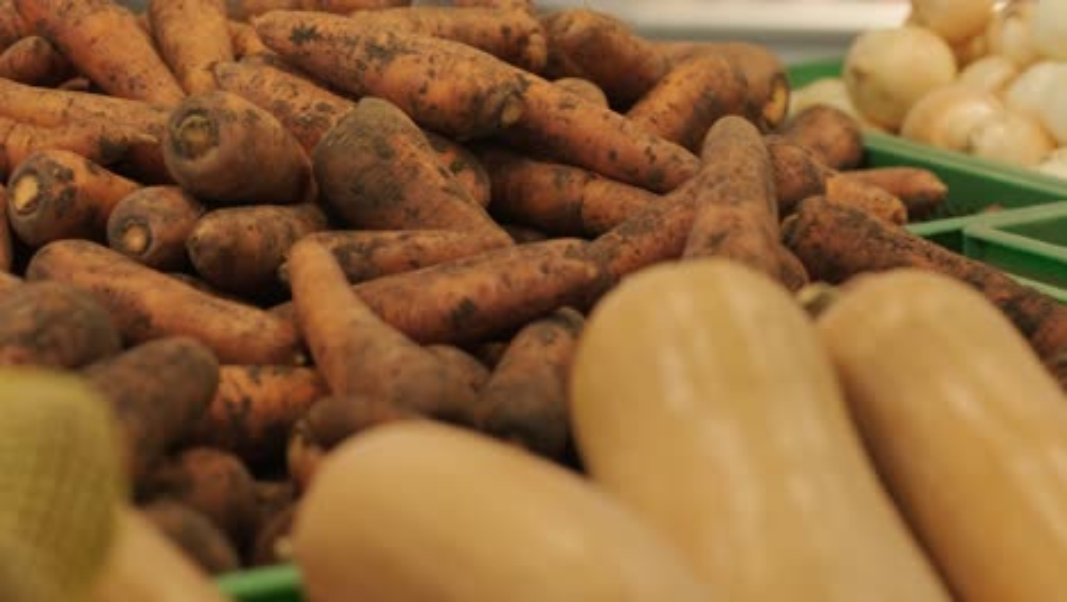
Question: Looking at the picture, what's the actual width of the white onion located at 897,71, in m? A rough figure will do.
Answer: 0.08 m

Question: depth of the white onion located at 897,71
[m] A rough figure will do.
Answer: 1.60 m

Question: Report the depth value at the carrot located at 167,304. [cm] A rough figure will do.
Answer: 104 cm

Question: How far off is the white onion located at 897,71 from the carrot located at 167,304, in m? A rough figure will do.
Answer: 0.72 m

